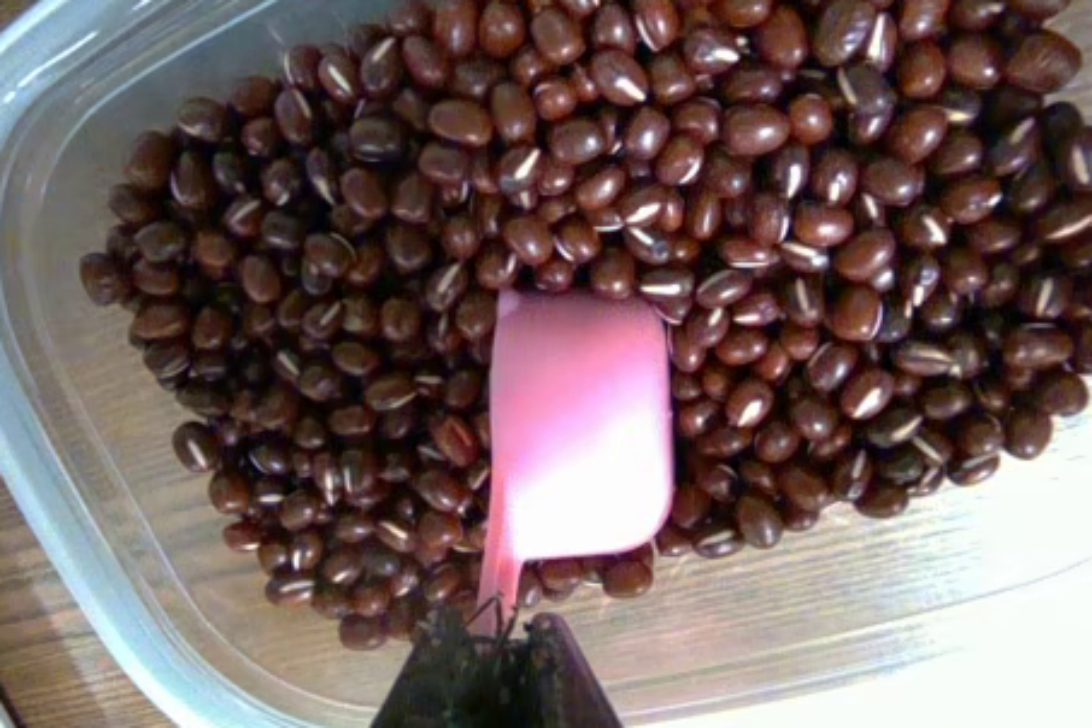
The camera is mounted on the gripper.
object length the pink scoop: 3.6 cm
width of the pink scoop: 2.5 cm
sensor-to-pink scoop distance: 10.7 cm
